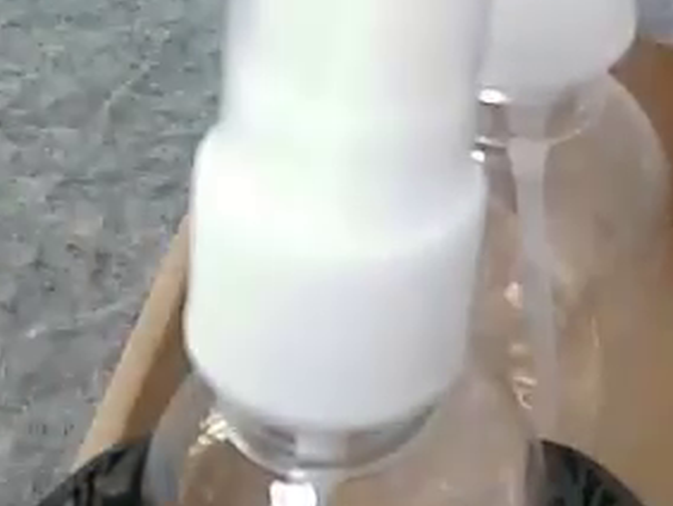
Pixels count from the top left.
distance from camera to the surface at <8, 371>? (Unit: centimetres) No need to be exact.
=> 23
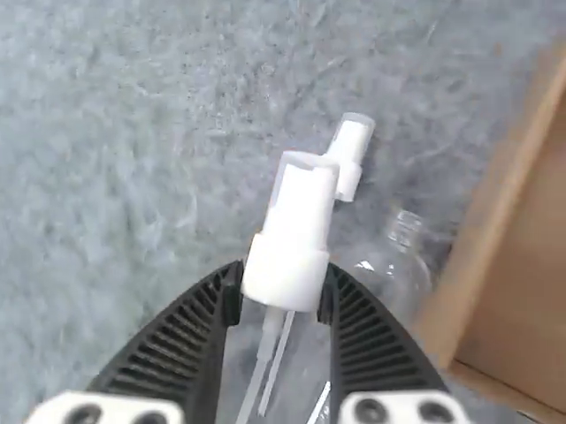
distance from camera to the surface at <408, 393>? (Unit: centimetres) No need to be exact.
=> 8
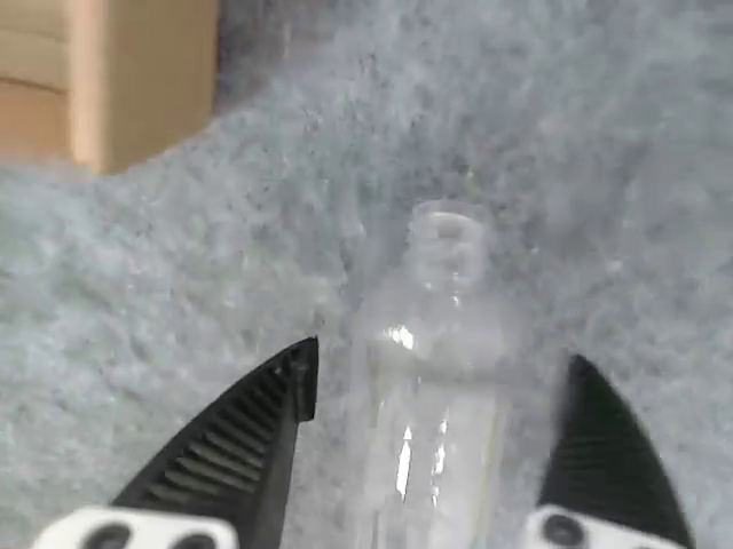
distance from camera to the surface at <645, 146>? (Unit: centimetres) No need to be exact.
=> 13
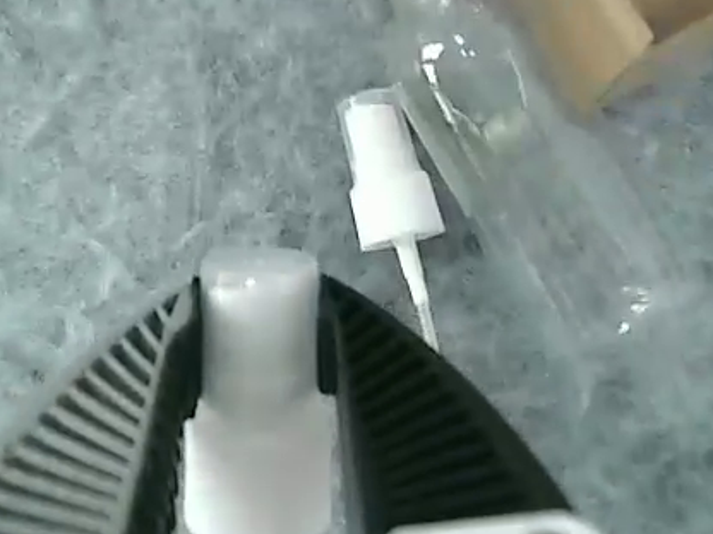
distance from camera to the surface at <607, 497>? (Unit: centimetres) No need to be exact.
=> 22
